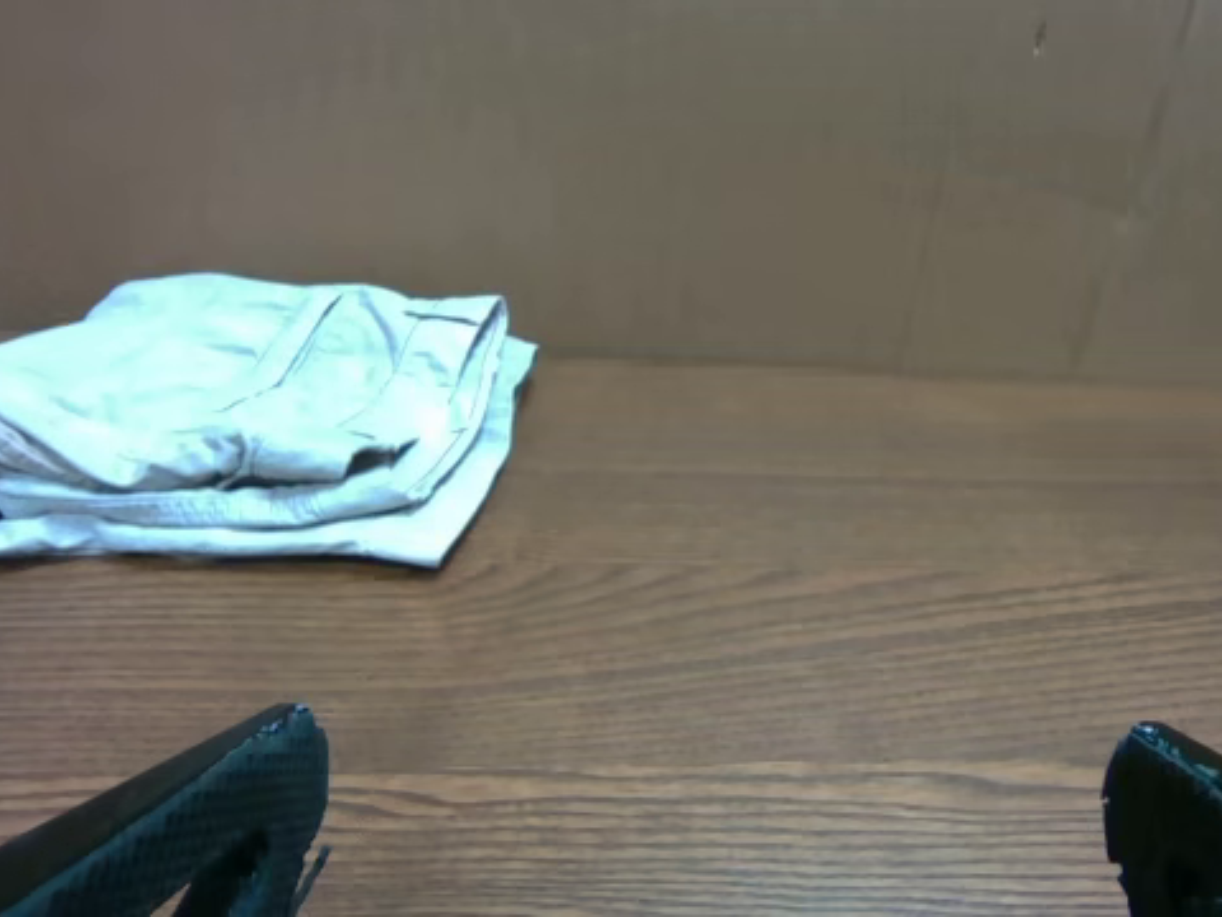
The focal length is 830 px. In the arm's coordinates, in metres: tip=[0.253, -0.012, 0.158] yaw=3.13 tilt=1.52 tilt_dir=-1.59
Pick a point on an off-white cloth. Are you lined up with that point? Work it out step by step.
Off-white cloth: at (248, 416)
Spot straight below the gripper: below the image
Gap right in the image: about -0.229 m
Gap up in the image: about 0.305 m
Image right, in the arm's axes = (cos(yaw), sin(yaw)) = (cos(3.13), sin(3.13)) = (-1.000, 0.012)
Image up, in the arm's axes = (-sin(yaw), cos(yaw)) = (-0.012, -1.000)
Move = gap right * image right + gap up * image up = -0.229 * (-1.000, 0.012) + 0.305 * (-0.012, -1.000) = (0.225, -0.308) m
Goal = tip + move = (0.253, -0.012) + (0.225, -0.308) = (0.478, -0.320) m
Length of the move = sqrt(0.225^2 + (-0.308)^2) = 0.381 m
Lined up (within 0.02 m)? 0.381 >= 0.02, so no
